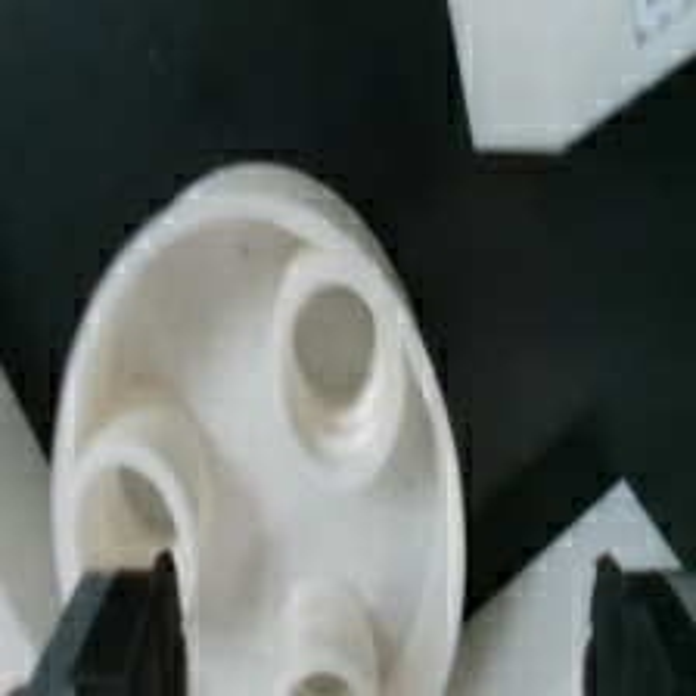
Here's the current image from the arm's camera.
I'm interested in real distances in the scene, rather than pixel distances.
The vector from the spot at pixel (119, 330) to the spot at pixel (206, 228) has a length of 1.1 in.
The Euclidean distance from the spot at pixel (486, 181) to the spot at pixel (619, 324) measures 1.9 in.
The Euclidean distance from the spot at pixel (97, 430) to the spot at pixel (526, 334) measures 4.7 in.
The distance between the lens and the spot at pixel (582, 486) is 6.1 in.
